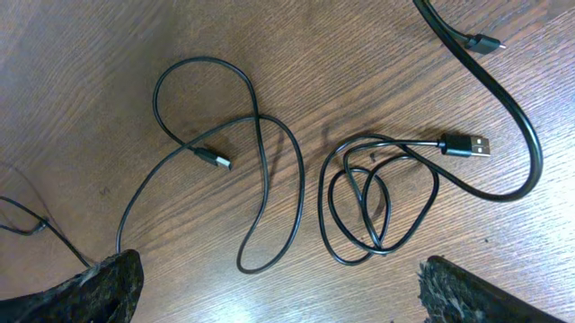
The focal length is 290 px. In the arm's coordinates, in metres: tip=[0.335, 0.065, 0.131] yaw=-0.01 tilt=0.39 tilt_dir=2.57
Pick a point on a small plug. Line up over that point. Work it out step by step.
Small plug: at (216, 160)
Where the gripper would land: (345, 170)
Gap right in the image ≈ -0.108 m
Gap up in the image ≈ 0.000 m
Image right, in the arm's axes = (cos(yaw), sin(yaw)) = (cos(-0.01), sin(-0.01)) = (1.000, -0.010)
Image up, in the arm's axes = (-sin(yaw), cos(yaw)) = (0.010, 1.000)
Move = gap right * image right + gap up * image up = -0.108 * (1.000, -0.010) + 0.000 * (0.010, 1.000) = (-0.108, 0.001) m
New position = tip + move = (0.335, 0.065) + (-0.108, 0.001) = (0.227, 0.066) m
Distance to move = sqrt((-0.108)^2 + 0.001^2) = 0.108 m
Already lined up (within 0.02 m)? 0.108 >= 0.02, so no
